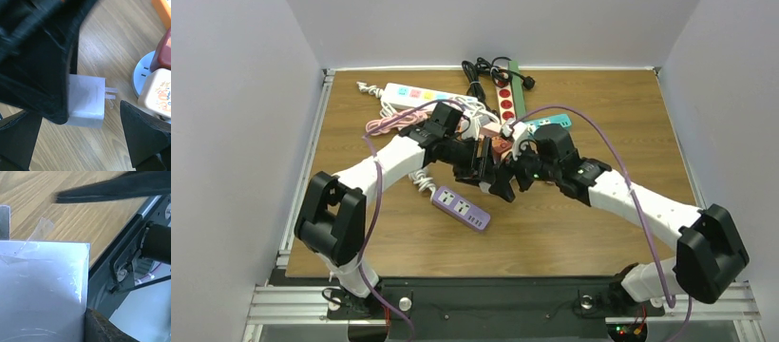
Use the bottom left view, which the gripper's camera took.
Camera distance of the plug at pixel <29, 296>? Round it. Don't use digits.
thirteen centimetres

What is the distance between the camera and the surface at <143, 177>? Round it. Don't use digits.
eleven centimetres

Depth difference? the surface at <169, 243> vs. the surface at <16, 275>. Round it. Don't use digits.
thirty-six centimetres

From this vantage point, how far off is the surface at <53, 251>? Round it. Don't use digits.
thirteen centimetres

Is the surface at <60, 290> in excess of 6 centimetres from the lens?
yes

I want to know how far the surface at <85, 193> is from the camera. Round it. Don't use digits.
twelve centimetres

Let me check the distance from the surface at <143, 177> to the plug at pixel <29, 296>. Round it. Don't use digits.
seven centimetres

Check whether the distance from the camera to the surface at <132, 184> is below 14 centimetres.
yes

